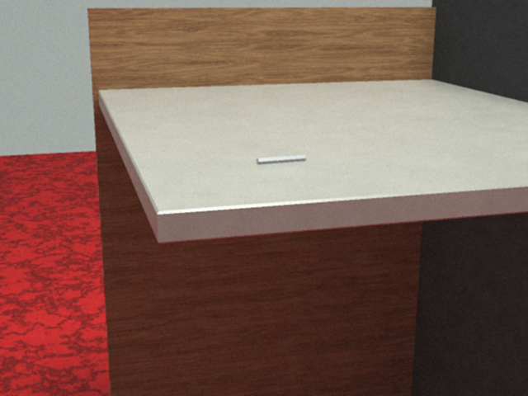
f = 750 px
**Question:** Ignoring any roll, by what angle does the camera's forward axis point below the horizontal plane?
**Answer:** 16°

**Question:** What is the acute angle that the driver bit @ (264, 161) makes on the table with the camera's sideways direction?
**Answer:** 19°

